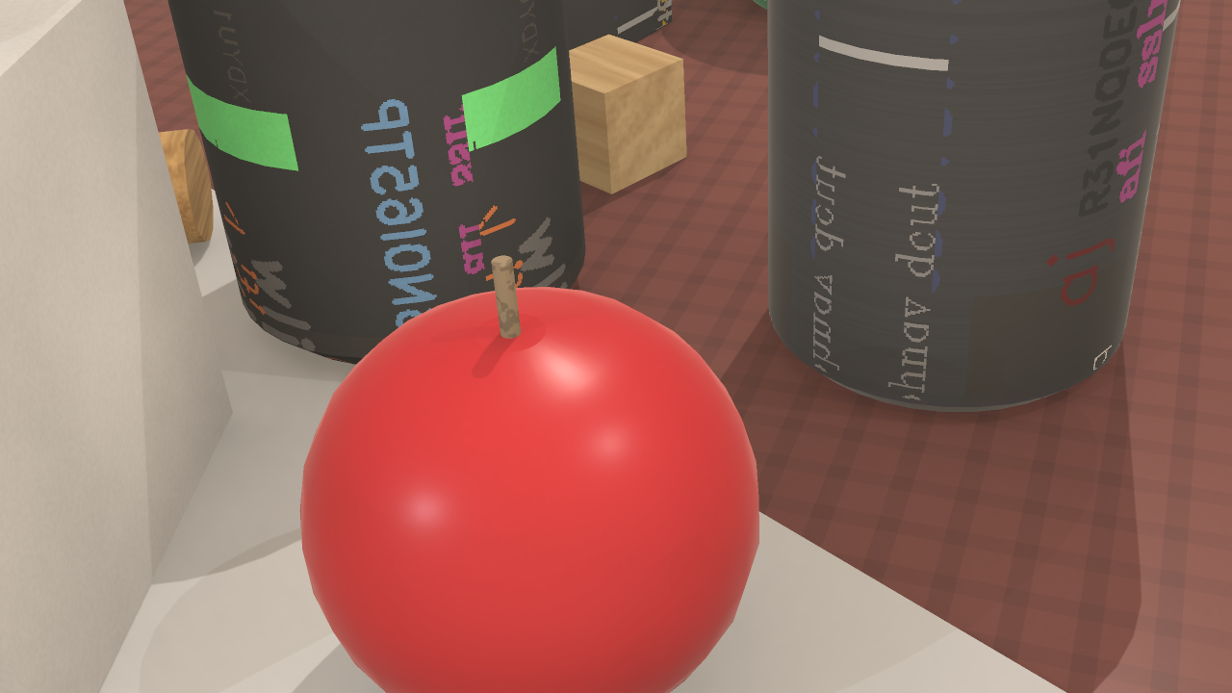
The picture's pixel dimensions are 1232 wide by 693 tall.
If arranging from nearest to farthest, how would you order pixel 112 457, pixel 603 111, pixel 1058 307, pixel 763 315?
pixel 112 457 < pixel 1058 307 < pixel 763 315 < pixel 603 111

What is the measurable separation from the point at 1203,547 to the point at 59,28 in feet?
0.600

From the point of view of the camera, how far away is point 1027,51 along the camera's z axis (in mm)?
204

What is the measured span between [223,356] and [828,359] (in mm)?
117

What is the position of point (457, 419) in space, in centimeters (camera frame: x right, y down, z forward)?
(-1.8, 0.8, 16.2)

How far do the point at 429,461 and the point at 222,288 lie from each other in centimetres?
15.1

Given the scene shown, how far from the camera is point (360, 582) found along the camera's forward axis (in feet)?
0.537

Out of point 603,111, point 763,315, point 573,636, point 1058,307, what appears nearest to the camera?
point 573,636

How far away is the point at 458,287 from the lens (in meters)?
0.253

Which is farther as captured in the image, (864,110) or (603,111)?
(603,111)

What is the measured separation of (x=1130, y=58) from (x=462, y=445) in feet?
0.396

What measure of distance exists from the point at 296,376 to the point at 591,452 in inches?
4.75

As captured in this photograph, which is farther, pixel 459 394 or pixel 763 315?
pixel 763 315

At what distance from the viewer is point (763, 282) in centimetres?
28.5

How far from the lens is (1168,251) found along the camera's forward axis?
0.937 feet

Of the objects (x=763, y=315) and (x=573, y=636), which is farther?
(x=763, y=315)

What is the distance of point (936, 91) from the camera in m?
0.209

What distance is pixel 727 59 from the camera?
0.384 metres

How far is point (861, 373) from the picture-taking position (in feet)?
0.798

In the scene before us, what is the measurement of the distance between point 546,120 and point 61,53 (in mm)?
87

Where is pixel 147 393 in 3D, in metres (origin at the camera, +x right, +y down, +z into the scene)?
(-0.073, 0.007, 0.219)

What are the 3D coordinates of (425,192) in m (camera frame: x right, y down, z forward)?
(-0.033, -0.026, 0.241)

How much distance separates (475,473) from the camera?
158 millimetres
